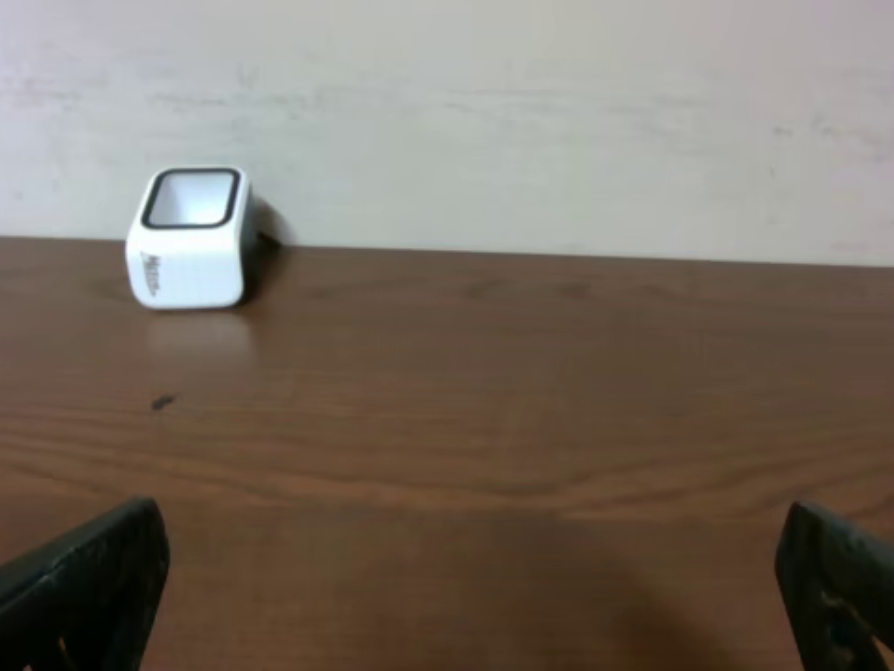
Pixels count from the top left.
- Lateral offset, tool tip to the white barcode scanner?
1. right: 214 mm 2. left: 214 mm
- 2. left: 214 mm
- How far ahead of the fingertips is the white barcode scanner, measured along the gripper's pointing direction?
1. 184 mm 2. 389 mm
- 2. 389 mm
